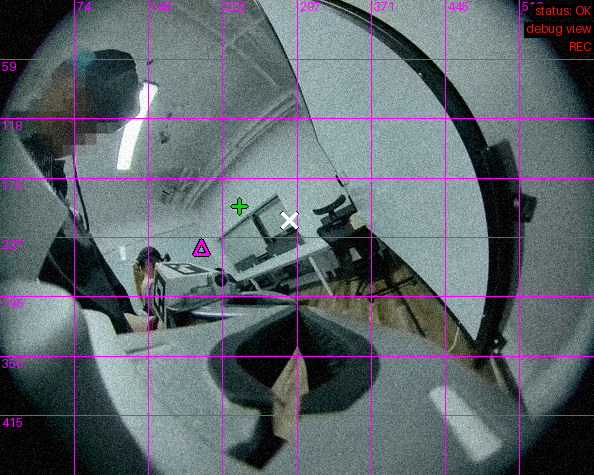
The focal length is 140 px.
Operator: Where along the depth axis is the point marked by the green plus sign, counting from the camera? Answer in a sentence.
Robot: The camera sees the point marked by the green plus sign at a depth of 2.88 m.
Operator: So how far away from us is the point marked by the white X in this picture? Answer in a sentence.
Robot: From the lens, the point marked by the white X is about 2.71 m away.
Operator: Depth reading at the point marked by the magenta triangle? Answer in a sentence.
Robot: The distance from the camera to the point marked by the magenta triangle is 3.10 m.
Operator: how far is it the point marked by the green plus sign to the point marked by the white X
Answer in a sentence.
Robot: The direct distance between the point marked by the green plus sign and the point marked by the white X works out to 1.15 m.
